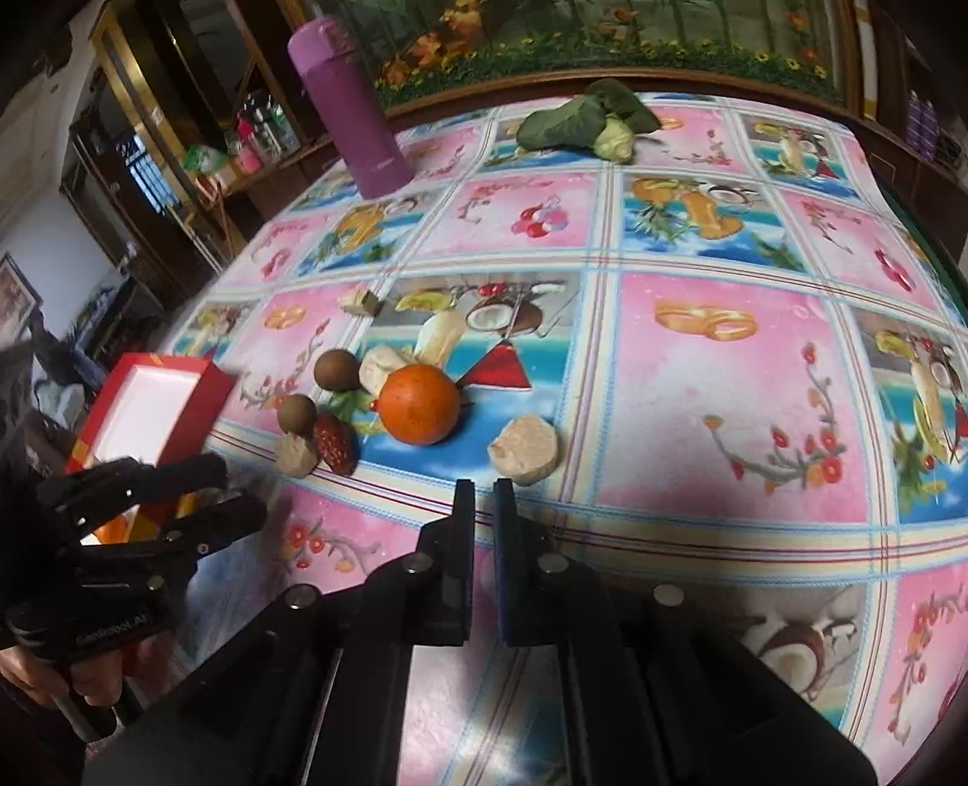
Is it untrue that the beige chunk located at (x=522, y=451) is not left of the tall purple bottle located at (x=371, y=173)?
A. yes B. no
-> B
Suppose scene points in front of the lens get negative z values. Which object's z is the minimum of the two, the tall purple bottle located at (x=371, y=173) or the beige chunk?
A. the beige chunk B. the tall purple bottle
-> B
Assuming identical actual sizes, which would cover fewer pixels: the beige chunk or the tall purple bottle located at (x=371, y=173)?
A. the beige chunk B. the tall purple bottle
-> B
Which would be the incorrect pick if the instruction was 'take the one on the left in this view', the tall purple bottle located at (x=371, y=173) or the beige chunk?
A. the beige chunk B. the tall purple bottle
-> A
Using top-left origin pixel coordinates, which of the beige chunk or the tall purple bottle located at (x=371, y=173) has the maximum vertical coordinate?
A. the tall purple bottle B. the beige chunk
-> B
